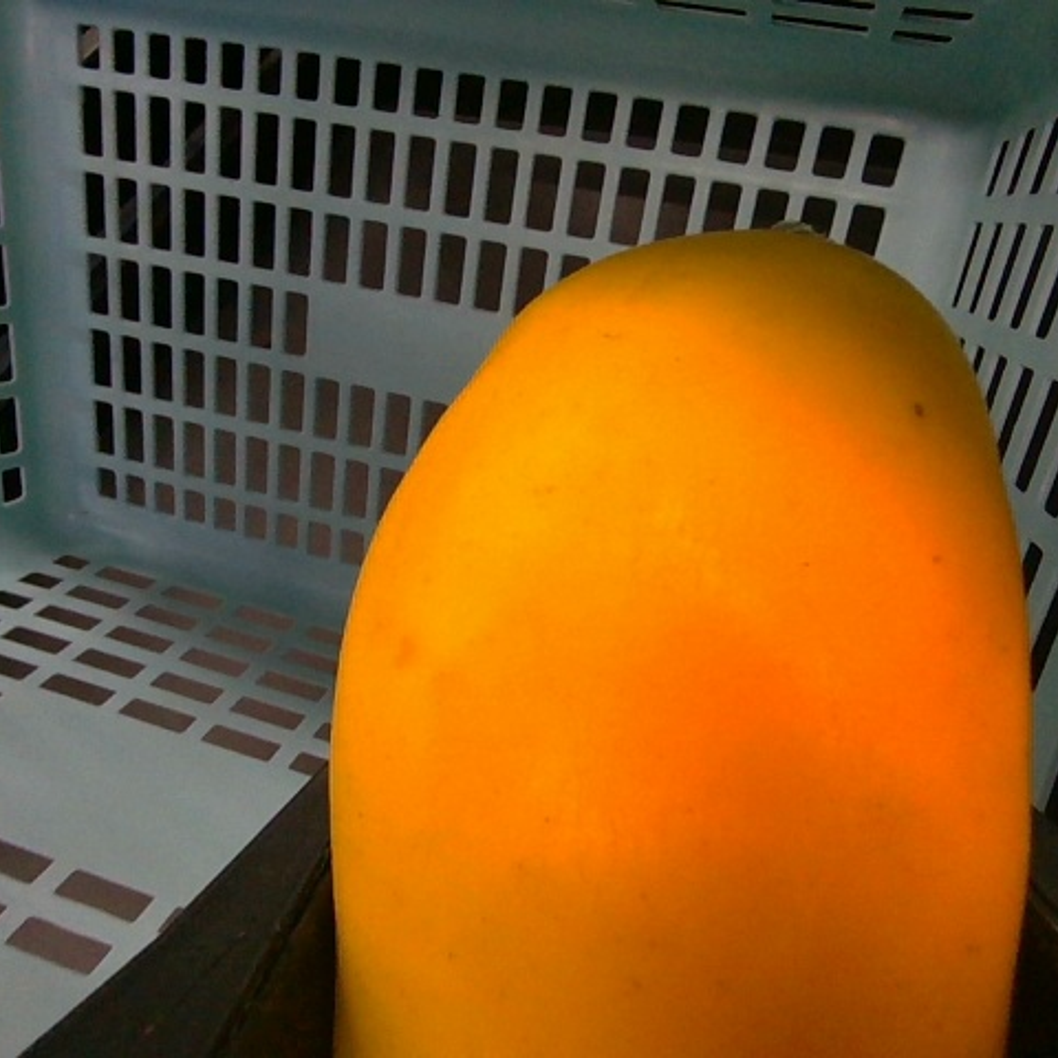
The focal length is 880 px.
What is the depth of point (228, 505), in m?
0.349
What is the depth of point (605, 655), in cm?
6.2
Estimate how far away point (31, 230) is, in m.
0.319
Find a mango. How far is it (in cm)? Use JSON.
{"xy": [688, 664], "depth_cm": 6.1}
